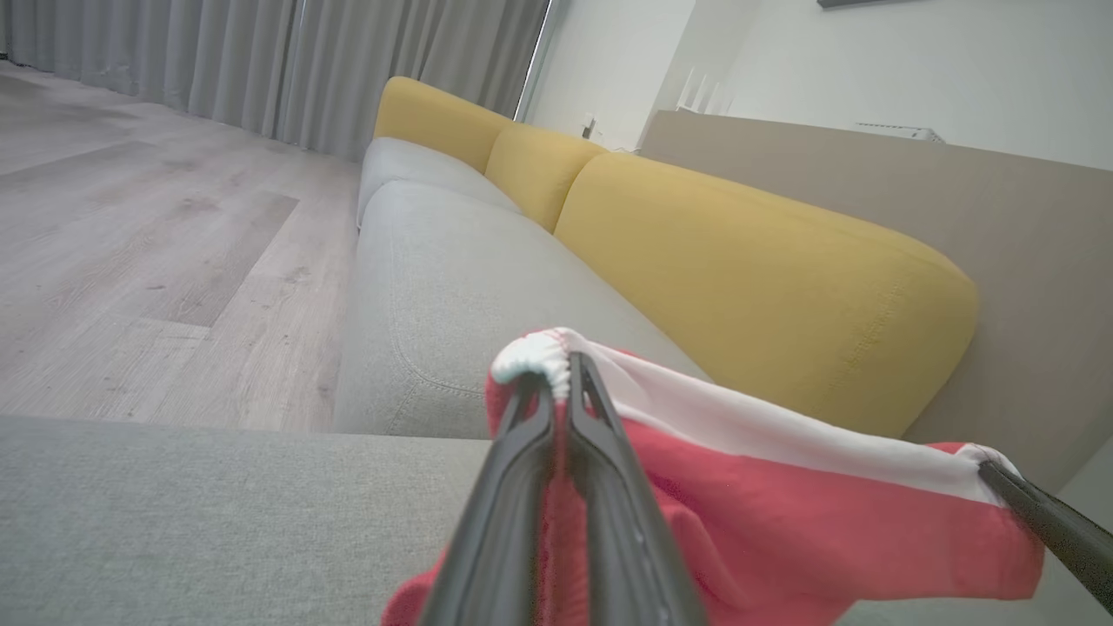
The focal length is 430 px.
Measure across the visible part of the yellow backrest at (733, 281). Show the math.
Real span ≈ 112.3 cm
Edges: (558, 221), (958, 360)
Apparent span = √((958 − 558)² + (360 − 221)²) = 423 px
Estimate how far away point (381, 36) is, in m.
2.81
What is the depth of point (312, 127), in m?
2.91
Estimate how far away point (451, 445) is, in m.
0.33
